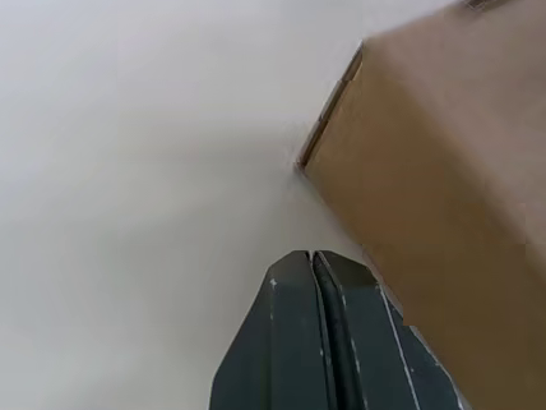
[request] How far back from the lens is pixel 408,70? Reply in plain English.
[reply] Approximately 10.0 cm.
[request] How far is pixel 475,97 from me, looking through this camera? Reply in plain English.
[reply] 10.1 cm.
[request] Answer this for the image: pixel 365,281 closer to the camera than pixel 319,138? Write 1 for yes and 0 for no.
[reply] 1
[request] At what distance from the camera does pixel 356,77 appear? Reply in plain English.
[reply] It's about 11.0 cm away.
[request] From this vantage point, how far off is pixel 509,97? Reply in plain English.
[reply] 10.3 cm, roughly.
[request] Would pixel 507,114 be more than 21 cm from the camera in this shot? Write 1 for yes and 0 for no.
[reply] 0
